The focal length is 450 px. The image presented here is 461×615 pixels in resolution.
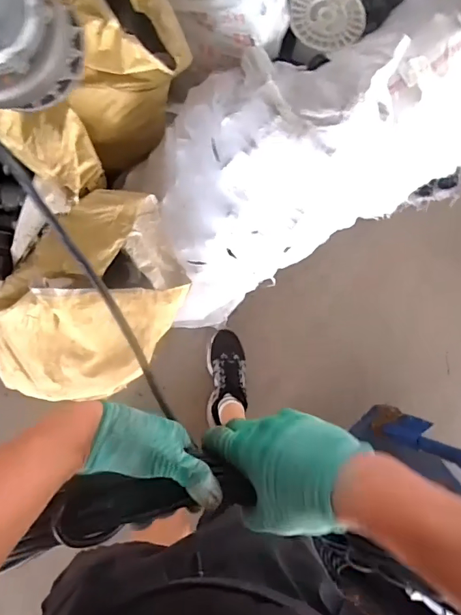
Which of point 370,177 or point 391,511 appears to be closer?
point 391,511

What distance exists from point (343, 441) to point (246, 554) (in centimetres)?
23.7

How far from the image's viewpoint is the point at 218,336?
1.270 metres

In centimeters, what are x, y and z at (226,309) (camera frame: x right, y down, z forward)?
(-1.1, 0.5, 126.7)

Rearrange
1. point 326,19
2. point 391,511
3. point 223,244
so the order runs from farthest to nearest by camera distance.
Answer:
point 326,19 > point 223,244 > point 391,511

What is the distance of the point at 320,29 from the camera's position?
48.03 inches

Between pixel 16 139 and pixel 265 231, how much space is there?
1.627ft

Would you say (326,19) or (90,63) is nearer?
(90,63)

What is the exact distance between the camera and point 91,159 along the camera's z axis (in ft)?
3.010

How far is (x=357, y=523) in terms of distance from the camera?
0.347 metres

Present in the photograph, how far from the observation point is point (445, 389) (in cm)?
142.6

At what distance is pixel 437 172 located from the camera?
1355mm

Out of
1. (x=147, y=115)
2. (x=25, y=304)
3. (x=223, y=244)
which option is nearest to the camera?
(x=25, y=304)

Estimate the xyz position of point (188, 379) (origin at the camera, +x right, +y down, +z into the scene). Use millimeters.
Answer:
(-126, 218, 1356)

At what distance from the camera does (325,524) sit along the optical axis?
353 millimetres

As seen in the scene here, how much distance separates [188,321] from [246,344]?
234mm

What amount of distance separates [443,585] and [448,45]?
130.7 cm

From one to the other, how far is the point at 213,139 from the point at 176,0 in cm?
42.1

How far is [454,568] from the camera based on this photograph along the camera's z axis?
30.8 cm

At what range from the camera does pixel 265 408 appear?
4.504 feet

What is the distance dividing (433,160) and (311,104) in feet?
2.101

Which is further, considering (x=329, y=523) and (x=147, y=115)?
(x=147, y=115)

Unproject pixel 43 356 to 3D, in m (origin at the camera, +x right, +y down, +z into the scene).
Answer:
(-0.349, 0.091, 0.836)
